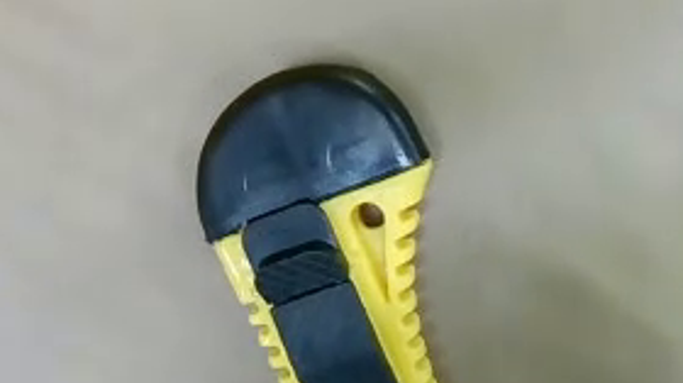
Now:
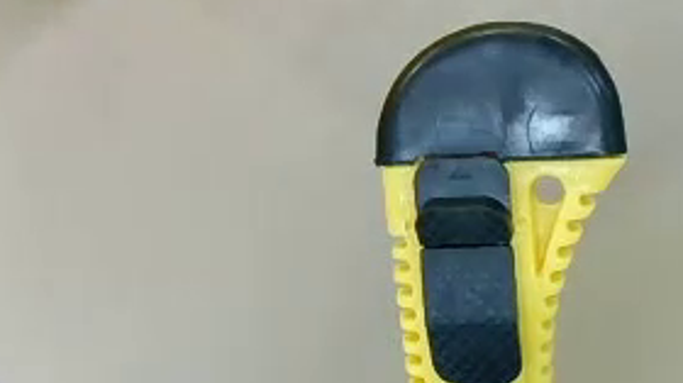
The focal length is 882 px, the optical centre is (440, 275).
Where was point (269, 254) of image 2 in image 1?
out of view
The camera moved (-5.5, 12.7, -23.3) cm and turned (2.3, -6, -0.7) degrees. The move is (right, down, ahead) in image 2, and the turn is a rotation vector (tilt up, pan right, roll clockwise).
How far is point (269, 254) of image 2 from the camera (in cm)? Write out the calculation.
In image 1: out of view, so can't triangulate
Estimated depth ~ 44.0 cm
